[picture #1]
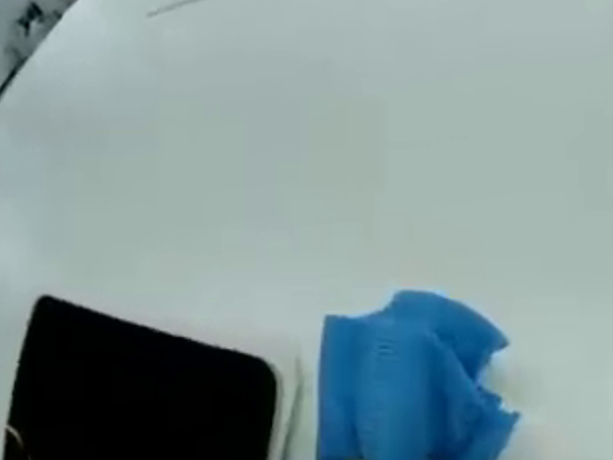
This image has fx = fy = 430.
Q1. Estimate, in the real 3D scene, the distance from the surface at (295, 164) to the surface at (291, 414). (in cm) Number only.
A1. 12.9

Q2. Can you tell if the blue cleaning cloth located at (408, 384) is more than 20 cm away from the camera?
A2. no

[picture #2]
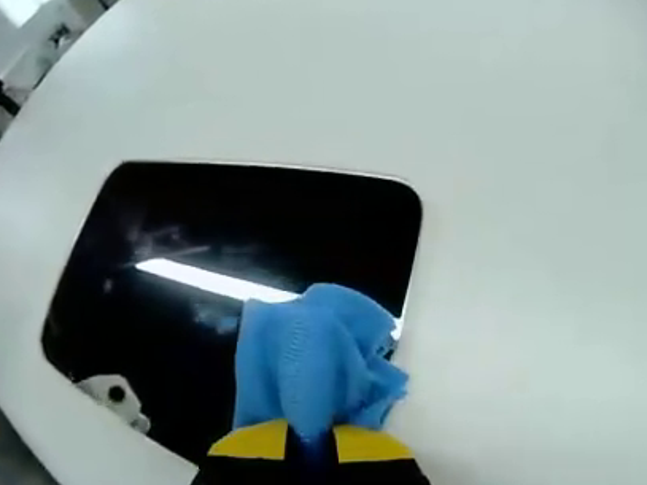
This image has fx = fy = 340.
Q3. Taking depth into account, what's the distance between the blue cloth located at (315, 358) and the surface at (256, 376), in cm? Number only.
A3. 2.6

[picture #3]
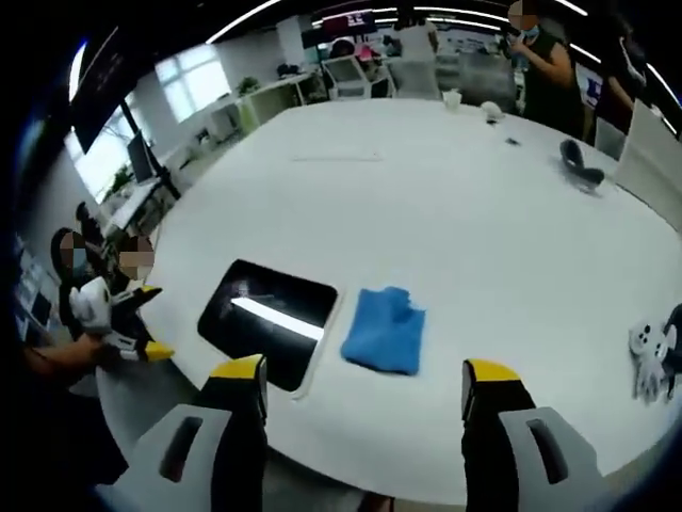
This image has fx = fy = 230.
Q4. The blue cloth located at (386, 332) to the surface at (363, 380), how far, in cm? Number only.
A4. 6.4

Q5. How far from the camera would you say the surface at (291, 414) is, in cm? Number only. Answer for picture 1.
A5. 16.6

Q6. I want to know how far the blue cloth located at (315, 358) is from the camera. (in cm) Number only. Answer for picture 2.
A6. 10.4

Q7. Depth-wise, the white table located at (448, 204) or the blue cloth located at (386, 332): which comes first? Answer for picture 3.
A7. blue cloth

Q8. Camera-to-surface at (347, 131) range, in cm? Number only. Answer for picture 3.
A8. 63.8

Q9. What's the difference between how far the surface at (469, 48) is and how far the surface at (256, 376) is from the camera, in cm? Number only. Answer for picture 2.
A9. 9.9

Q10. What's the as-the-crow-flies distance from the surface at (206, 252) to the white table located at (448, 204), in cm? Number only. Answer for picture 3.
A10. 51.0

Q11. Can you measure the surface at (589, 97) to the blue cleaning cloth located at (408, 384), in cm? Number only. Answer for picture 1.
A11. 18.3

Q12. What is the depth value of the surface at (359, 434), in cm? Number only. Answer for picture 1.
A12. 10.3

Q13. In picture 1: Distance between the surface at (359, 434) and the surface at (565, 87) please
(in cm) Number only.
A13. 20.0

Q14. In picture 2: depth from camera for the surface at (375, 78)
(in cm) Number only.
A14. 21.0

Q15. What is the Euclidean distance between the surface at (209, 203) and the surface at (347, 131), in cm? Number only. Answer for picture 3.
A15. 48.3

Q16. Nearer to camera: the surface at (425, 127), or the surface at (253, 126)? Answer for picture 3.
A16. surface at (425, 127)

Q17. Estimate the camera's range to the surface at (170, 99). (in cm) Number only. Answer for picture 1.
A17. 31.7

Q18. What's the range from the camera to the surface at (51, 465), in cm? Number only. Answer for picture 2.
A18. 13.7

